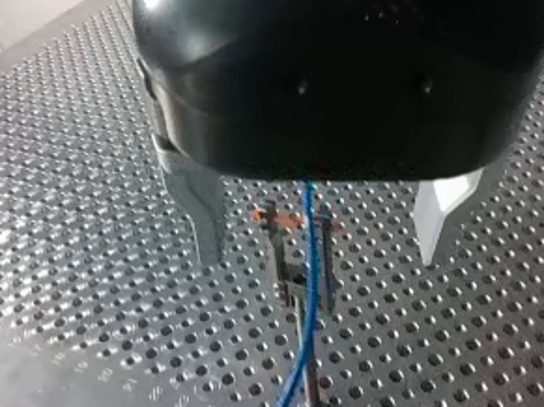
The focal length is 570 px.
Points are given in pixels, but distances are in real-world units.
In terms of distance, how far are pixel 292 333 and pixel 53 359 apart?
16.7 cm

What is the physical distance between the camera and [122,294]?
0.433 m

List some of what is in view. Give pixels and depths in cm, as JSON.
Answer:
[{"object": "forked clip", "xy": [281, 264], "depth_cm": 25.9}]

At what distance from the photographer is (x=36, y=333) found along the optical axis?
1.355 feet

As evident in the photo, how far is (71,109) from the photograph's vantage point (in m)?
0.655

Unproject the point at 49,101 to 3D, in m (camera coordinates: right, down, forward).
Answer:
(-0.259, -0.118, 0.672)

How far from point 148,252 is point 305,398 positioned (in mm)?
186

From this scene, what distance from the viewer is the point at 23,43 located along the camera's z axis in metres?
0.809

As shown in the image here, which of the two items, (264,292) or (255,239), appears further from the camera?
(255,239)

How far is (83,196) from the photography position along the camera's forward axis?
53.0cm

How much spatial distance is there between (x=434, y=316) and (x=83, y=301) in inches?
10.19

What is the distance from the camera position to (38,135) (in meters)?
0.619

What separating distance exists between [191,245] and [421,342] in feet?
0.648

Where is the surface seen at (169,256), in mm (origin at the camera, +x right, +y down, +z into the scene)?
(-83, 43, 459)

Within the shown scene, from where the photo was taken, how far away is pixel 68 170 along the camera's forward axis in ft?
1.848

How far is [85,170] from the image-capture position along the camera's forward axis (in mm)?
561

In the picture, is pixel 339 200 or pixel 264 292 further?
pixel 339 200

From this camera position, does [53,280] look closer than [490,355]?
No
